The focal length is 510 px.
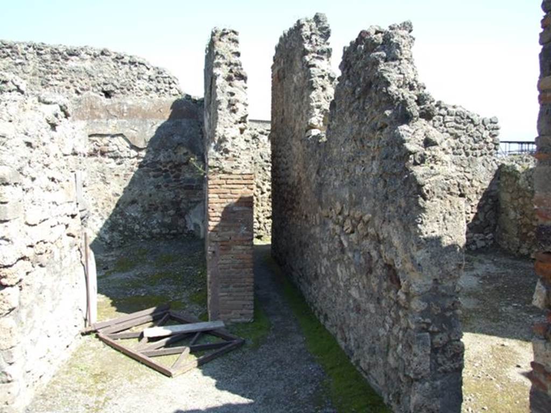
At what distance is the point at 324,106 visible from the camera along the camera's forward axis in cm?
707

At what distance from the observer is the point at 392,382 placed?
4.23 m

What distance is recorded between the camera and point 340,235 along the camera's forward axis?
5.59 meters

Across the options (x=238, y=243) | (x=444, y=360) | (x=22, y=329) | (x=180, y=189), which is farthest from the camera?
(x=180, y=189)

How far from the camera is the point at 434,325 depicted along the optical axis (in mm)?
3783

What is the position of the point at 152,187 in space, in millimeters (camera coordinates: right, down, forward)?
(-2753, -426, 11383)

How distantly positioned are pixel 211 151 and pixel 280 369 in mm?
2962

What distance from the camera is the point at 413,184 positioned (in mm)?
3861

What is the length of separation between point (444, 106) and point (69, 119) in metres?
7.73

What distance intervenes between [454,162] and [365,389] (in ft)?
23.2

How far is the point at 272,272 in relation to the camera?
9.15 metres

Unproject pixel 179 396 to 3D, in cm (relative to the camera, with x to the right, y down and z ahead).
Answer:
(-91, 181, 485)

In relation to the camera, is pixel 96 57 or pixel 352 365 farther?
pixel 96 57

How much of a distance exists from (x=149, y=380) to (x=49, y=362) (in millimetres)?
1017

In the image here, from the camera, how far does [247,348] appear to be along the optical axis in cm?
593

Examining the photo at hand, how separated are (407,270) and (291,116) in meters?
4.81

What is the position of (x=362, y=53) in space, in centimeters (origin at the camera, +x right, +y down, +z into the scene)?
(86, -152, 507)

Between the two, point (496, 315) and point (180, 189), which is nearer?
point (496, 315)

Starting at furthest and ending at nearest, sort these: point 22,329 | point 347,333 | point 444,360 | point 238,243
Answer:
point 238,243
point 347,333
point 22,329
point 444,360

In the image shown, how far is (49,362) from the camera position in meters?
5.14

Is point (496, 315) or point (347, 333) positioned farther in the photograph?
point (496, 315)

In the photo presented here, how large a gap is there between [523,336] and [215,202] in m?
4.13

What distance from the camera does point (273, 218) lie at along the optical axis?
10.3 meters
